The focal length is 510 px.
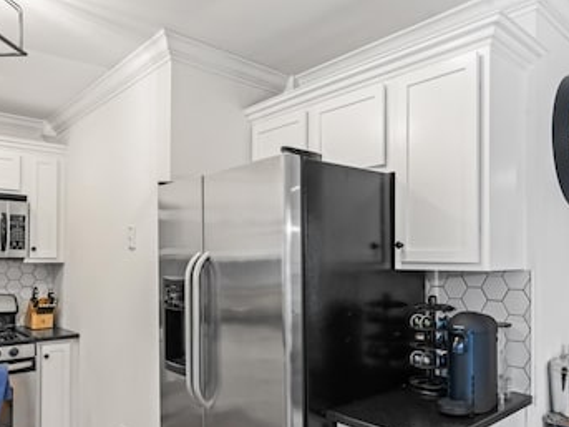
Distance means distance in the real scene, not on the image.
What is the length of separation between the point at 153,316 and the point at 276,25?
1.57 metres

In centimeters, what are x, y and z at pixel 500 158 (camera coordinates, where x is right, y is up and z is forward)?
(80, 20, 186)

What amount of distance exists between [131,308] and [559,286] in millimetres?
2179

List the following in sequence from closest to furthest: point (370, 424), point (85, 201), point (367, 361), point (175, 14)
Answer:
point (370, 424) < point (367, 361) < point (175, 14) < point (85, 201)

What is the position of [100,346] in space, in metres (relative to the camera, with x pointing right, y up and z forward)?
(-1.16, -0.85, 3.23)

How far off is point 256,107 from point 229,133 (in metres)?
0.21

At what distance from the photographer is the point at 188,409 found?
7.22ft

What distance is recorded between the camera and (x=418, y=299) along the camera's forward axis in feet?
7.41

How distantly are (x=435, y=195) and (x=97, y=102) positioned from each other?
237 cm

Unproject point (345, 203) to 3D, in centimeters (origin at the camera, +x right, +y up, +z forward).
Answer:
(24, 3, 193)

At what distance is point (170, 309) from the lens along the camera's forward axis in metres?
2.32

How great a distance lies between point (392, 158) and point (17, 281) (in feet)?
10.4

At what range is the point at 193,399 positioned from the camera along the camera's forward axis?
2164 mm

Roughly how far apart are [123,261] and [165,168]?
2.28ft

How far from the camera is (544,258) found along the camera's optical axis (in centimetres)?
204

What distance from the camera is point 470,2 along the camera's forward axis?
7.12 ft

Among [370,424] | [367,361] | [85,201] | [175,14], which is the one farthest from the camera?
[85,201]

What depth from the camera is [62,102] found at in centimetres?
366

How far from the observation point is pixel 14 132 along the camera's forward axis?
13.4 feet

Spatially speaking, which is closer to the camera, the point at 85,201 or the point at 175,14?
the point at 175,14

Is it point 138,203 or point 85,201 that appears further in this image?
point 85,201

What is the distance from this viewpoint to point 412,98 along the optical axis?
6.59 feet
